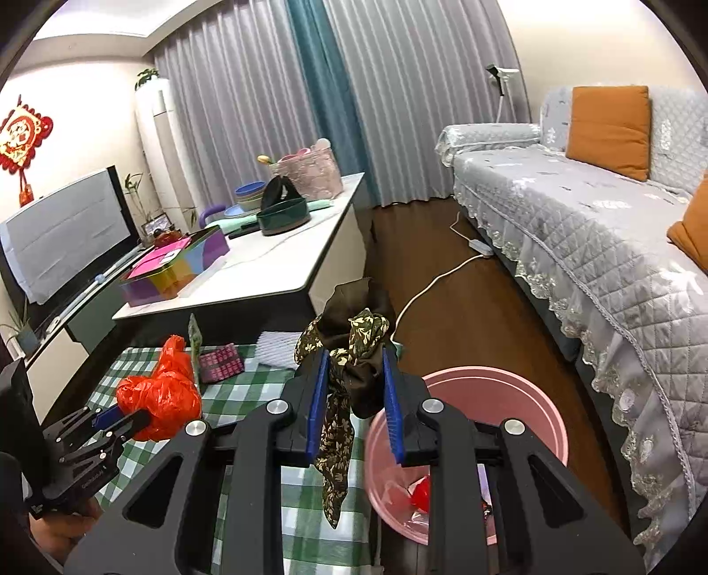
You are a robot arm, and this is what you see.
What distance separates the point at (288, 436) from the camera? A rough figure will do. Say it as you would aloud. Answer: seven centimetres
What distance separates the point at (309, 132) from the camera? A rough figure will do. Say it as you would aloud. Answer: one hundred eighty-six centimetres
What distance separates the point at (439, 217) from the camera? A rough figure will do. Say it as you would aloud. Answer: one hundred seventy centimetres
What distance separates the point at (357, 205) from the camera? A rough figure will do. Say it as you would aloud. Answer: ninety-eight centimetres
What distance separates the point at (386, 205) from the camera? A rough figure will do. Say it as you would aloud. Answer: two hundred sixteen centimetres
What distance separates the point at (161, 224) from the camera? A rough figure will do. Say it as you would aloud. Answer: one hundred sixty-two centimetres
